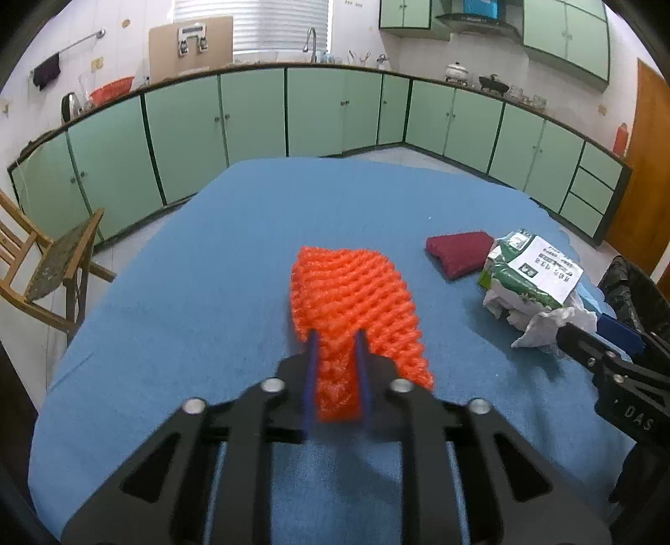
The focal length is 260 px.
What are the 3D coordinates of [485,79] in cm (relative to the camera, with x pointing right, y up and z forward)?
(130.0, 171.7, 148.3)

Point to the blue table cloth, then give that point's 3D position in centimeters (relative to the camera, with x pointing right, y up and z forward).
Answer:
(189,294), at (-12.1, -1.6, 18.4)

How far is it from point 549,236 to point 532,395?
264mm

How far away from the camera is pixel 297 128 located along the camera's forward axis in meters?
1.533

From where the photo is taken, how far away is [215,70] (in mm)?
938

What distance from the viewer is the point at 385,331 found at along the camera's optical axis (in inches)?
4.76

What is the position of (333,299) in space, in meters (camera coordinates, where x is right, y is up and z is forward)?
(-0.002, -0.013, 0.133)

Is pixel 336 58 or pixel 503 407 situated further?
pixel 336 58

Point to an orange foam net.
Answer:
(352,298)

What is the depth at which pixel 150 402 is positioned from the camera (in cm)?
11.5

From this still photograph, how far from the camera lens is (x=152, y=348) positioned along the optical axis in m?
0.144

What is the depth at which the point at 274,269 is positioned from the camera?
8.16 inches

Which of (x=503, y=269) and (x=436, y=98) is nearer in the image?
(x=503, y=269)

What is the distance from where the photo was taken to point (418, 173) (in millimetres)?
384

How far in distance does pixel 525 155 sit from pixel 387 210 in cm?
207.2

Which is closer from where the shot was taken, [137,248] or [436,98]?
[137,248]

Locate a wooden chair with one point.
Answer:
(46, 268)

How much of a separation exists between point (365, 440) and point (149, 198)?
155.4 centimetres

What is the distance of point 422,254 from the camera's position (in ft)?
0.753

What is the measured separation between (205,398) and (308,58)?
228.2cm

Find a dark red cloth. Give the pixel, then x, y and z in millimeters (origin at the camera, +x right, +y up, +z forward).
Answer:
[461, 252], at (112, 21, 215)
